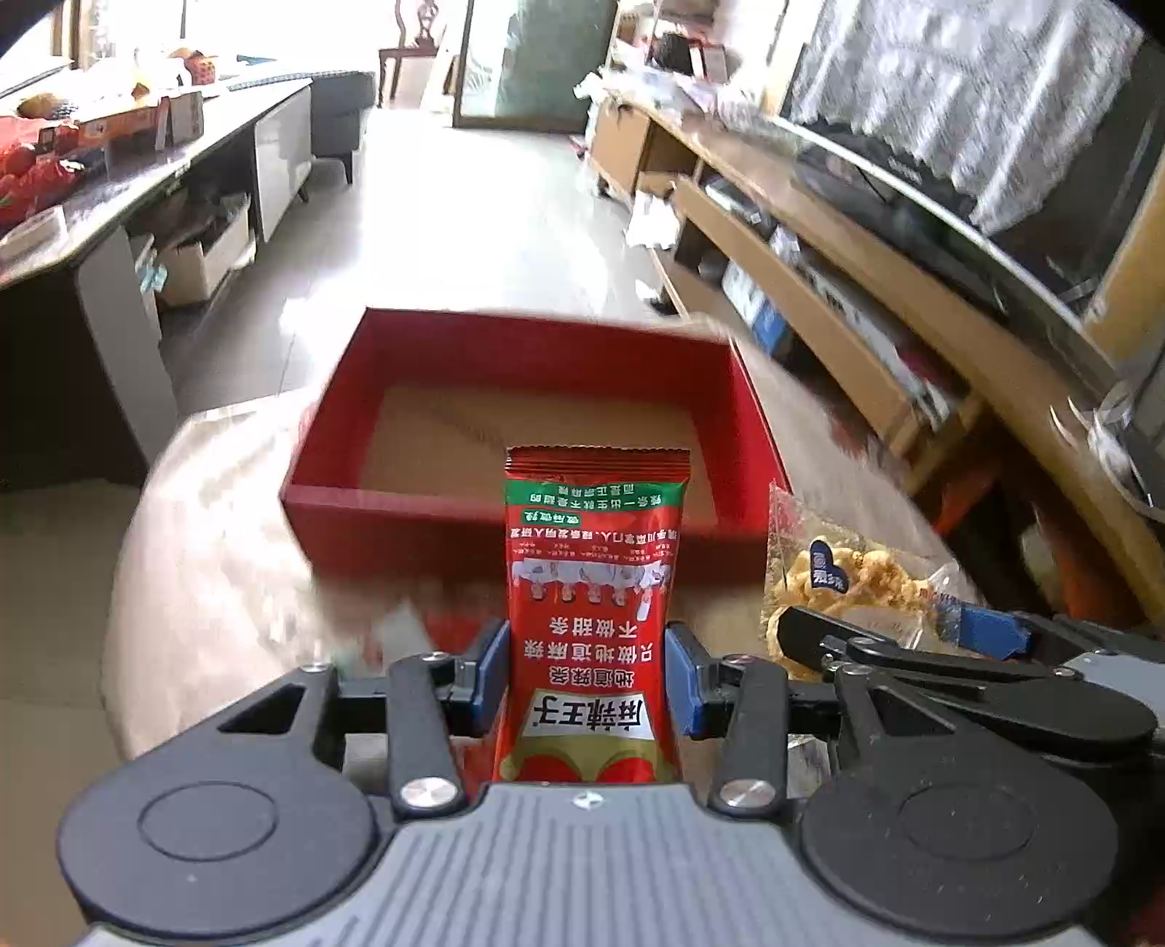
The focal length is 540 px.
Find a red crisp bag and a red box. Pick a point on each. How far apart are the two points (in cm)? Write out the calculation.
Red crisp bag: pixel (592, 517), depth ~ 14.7 cm
Red box: pixel (349, 530), depth ~ 25.7 cm
Offset across the image ~ 12.3 cm
Depth offset = 25.7 - 14.7 = 11.0 cm
Total distance = sqrt(offset across the image**2 + depth offset**2) = sqrt(12.3**2 + 11.0**2) = 16.5 cm
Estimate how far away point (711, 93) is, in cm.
94.6
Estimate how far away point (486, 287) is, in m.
1.051
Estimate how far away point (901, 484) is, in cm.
54.0
